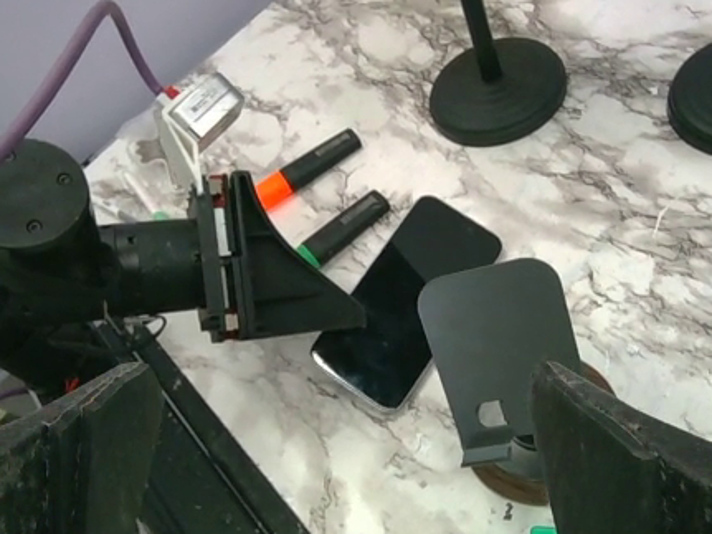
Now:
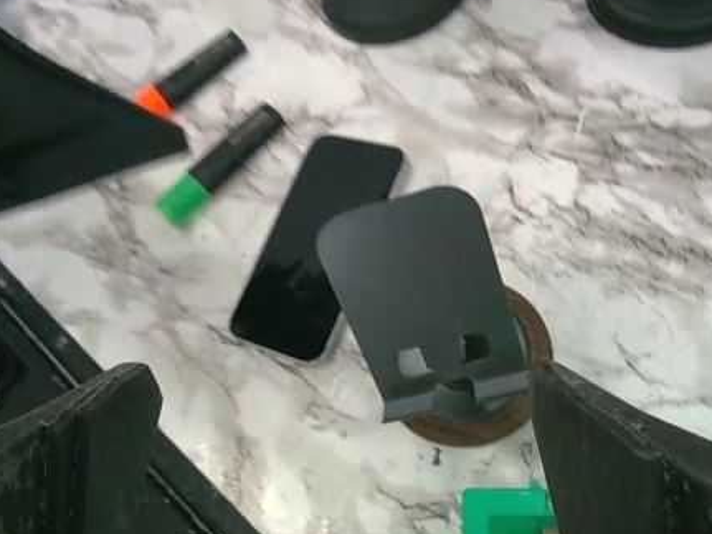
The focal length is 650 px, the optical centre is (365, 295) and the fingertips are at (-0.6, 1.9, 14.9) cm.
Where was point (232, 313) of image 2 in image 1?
[326, 364]
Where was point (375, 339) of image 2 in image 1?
[461, 392]
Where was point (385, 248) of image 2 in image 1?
[475, 308]
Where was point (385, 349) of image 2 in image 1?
[469, 402]
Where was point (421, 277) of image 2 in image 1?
[505, 336]
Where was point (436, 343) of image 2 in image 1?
[514, 398]
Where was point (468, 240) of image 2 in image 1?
[548, 306]
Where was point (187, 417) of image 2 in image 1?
[282, 458]
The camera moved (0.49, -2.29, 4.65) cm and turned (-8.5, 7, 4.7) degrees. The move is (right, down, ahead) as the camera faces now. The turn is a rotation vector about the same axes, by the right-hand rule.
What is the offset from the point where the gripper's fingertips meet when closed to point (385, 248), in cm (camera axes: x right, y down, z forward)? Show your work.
In image 1: (475, 308)
Lens distortion: small
Without the rotation = (475, 308) rotated by (8.5, -7, -4.7) degrees = (392, 206)
Disparity in y = 206 - 248 = -42 px
Pixels from centre = 206 - 295 = -89 px
Depth = (focal length * move down - pixels from centre * move ahead) / disparity = (650 * (-2.29) - (-89) * 4.65) / (-42) = (-1488.5 - (-413.85)) / (-42) = -1074.65 / (-42) = 25.6 cm
Right of the camera = (x - centre x) * depth / focal length = (385 - 365) * 25.6 / 650 = 0.8 cm
Down from the camera = (y - centre y) * depth / focal length = (248 - 295) * 25.6 / 650 = -1.9 cm
From the fingertips = (right, down, depth) - fingertips = (0.8, -1.9, 25.6) - (-0.6, 1.9, 14.9) = (1.4, -3.8, 10.7) cm
Is that point where the fingertips would close? no
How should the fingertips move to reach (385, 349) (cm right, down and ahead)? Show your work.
In image 1: (469, 402)
Lens distortion: small
Without the rotation = (469, 402) rotated by (8.5, -7, -4.7) degrees = (392, 298)
Disparity in y = 298 - 349 = -51 px
Pixels from centre = 298 - 295 = 3 px
Depth = (focal length * move down - pixels from centre * move ahead) / disparity = (650 * (-2.29) - 3 * 4.65) / (-51) = (-1488.5 - 13.95) / (-51) = -1502.45 / (-51) = 29.5 cm
Right of the camera = (x - centre x) * depth / focal length = (385 - 365) * 29.5 / 650 = 0.9 cm
Down from the camera = (y - centre y) * depth / focal length = (349 - 295) * 29.5 / 650 = 2.5 cm
From the fingertips = (right, down, depth) - fingertips = (0.9, 2.5, 29.5) - (-0.6, 1.9, 14.9) = (1.5, 0.6, 14.6) cm
Is that point where the fingertips would close? no
